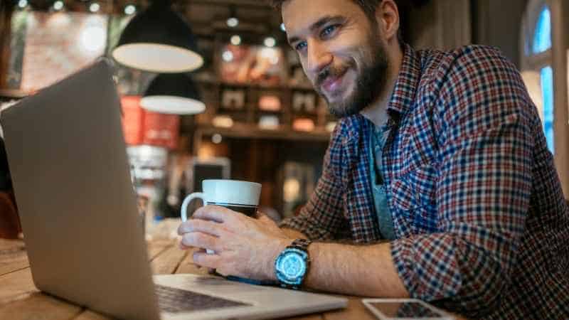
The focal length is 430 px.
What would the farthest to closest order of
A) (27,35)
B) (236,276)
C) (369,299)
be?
1. (27,35)
2. (236,276)
3. (369,299)

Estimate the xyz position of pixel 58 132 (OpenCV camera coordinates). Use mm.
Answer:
(-273, -33, 518)

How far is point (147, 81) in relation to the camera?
6.81 meters

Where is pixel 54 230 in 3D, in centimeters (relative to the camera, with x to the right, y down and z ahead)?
(-32, 10, 59)

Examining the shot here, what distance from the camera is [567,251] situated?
39.3 inches

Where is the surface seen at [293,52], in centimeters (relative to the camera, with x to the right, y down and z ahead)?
(15, -184, 735)

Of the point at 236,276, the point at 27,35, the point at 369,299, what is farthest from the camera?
the point at 27,35

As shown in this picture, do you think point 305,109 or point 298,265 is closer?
point 298,265

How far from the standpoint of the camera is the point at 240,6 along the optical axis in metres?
6.80

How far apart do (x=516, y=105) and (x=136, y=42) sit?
2221 mm

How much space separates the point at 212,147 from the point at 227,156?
11.5 inches

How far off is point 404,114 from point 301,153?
6.56 meters

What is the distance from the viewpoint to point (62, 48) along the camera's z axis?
636cm

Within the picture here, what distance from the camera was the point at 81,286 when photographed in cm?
56

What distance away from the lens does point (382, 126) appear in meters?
1.15

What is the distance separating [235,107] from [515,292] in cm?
648

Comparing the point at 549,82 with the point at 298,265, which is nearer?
the point at 298,265

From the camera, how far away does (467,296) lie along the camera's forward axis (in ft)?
2.19

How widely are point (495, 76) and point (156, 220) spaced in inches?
116

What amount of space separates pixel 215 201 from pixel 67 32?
22.2 ft

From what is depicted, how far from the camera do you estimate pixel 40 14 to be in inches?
255

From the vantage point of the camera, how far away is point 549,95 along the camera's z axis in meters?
3.54
